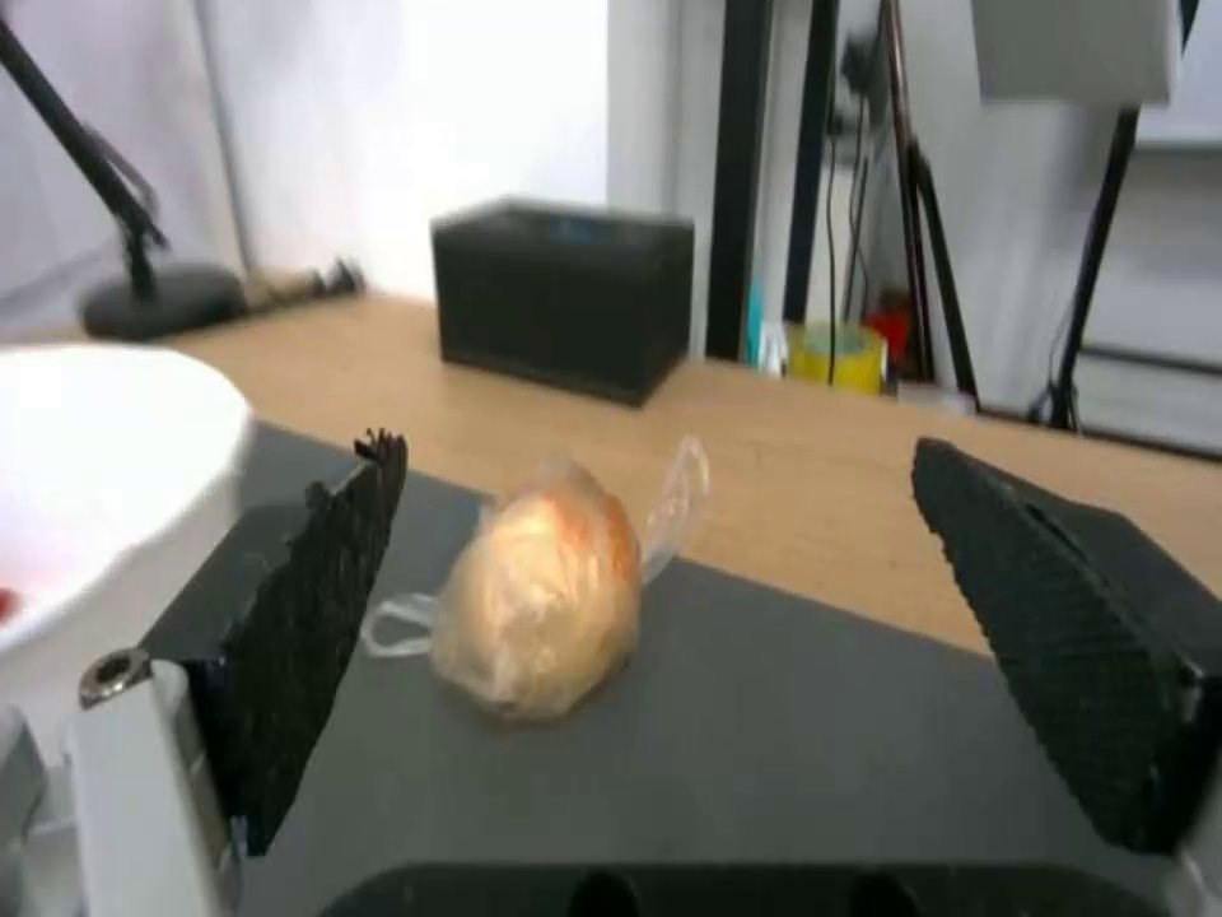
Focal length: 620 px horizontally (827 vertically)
Say how far the white bowl at (125,441) is from the black tissue box at (567,297). Answer in cm. Roughly is fine. Write numbers in words. -> Twenty-nine centimetres
In the real world, how long is the black tissue box (cm)? Roughly is fine. Write numbers in words. -> Twenty-two centimetres
At what distance from the camera does the white bowl appear (cm)? Roughly is fine. Write numbers in words. -> Twenty-nine centimetres
